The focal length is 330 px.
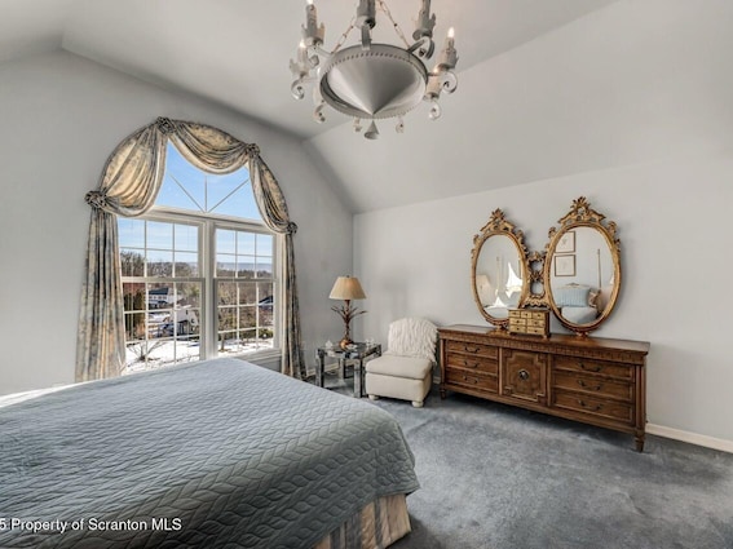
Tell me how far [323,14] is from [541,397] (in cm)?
342

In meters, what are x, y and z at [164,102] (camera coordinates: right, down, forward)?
(-1.90, -1.63, 3.14)

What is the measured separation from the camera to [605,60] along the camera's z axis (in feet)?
7.74

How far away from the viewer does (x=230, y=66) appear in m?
2.75

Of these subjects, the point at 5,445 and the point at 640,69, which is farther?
the point at 640,69

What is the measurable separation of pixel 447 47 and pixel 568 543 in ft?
8.04

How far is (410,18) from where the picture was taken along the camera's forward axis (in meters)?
2.15

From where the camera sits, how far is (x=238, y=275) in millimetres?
3828

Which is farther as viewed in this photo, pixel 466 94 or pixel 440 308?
pixel 440 308

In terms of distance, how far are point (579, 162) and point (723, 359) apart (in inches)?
76.8

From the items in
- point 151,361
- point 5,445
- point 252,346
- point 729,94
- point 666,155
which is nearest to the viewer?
point 5,445

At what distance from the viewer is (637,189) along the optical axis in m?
2.82

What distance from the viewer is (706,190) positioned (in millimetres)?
2551

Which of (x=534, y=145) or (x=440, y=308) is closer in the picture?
(x=534, y=145)

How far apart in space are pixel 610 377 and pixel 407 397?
1.78m

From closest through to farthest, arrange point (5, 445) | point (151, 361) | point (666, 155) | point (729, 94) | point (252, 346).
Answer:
point (5, 445)
point (729, 94)
point (666, 155)
point (151, 361)
point (252, 346)

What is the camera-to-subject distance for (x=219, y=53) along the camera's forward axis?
2.58 metres

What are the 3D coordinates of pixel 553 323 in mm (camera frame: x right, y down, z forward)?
(1885, 493, 3252)

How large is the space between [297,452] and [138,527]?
499 mm

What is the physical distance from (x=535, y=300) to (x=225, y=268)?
11.1ft

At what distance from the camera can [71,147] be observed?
104 inches

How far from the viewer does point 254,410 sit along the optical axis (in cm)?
159

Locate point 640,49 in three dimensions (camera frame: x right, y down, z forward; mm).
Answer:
(1903, -1560, 2236)
